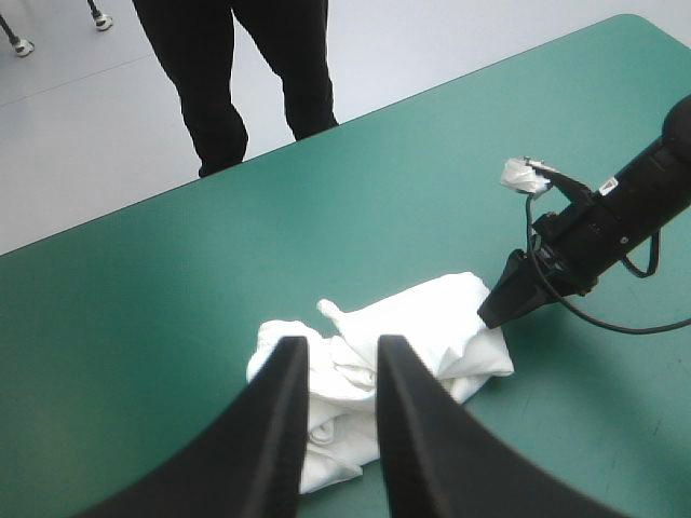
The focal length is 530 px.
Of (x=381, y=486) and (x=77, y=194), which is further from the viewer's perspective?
(x=77, y=194)

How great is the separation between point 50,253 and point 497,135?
59.3 centimetres

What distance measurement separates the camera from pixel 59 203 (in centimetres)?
187.1

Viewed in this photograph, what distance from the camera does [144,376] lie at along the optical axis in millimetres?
560

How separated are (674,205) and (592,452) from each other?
229 millimetres

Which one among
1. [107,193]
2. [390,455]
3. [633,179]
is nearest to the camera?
[390,455]

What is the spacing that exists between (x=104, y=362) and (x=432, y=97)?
548 mm

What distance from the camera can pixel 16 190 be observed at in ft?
6.33

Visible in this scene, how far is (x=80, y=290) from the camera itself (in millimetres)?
631

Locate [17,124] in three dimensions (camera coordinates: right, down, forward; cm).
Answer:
(-129.1, -43.1, 215.3)

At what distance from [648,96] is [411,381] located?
0.79 m

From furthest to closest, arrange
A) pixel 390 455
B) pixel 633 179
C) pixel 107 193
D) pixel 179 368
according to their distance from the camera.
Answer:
pixel 107 193 > pixel 179 368 > pixel 633 179 > pixel 390 455

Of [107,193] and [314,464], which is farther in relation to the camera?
[107,193]

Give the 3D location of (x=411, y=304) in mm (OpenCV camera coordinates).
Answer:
(68, 70, 517)

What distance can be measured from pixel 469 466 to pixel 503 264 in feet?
1.81

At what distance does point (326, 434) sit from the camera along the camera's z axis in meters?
0.47

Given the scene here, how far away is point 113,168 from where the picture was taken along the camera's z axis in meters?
1.95

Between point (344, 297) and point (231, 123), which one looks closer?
point (344, 297)

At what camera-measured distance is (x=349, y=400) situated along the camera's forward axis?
0.44 meters

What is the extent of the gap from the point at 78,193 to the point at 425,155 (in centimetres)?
157.1

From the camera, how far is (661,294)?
1.832 ft

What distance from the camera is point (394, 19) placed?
2182 mm

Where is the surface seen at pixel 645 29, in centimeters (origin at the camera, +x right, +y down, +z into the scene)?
(46.3, -31.0, 82.2)
